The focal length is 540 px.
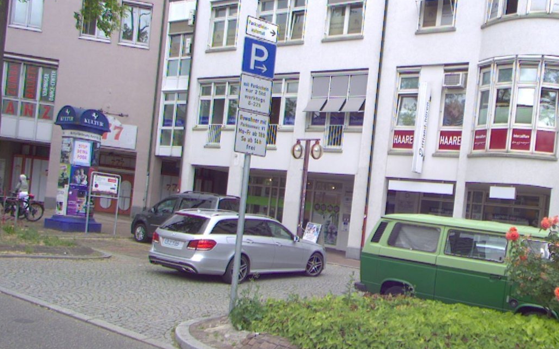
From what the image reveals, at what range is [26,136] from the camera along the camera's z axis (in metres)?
29.7

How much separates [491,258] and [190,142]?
722 inches

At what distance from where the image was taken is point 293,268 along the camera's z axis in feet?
44.2

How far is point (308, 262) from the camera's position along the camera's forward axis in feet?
45.8

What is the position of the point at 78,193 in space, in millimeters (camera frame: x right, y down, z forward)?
(-6752, 695, 19897)

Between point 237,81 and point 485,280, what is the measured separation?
16.5ft

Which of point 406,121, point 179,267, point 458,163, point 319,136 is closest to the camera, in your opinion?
point 179,267

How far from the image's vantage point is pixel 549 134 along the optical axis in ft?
51.7

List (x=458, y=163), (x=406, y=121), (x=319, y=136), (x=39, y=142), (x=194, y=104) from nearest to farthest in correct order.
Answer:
(x=458, y=163) → (x=406, y=121) → (x=319, y=136) → (x=194, y=104) → (x=39, y=142)

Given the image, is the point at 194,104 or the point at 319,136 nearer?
the point at 319,136

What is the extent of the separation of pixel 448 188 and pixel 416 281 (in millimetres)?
9445

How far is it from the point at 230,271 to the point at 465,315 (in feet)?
21.4

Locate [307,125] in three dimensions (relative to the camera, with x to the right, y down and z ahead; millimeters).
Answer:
(1163, -1872, 22010)

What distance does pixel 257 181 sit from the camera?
2760 centimetres

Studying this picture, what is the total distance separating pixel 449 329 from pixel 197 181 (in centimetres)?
2755

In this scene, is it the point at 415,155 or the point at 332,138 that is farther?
the point at 332,138

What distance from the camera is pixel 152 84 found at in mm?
29827

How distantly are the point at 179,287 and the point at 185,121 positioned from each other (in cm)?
1654

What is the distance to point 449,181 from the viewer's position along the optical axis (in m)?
17.9

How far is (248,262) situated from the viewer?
1205cm

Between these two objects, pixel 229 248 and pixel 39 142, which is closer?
pixel 229 248

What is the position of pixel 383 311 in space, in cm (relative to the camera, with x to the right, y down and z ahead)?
(137, 174, 694)

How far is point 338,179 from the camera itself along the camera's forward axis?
75.1 ft
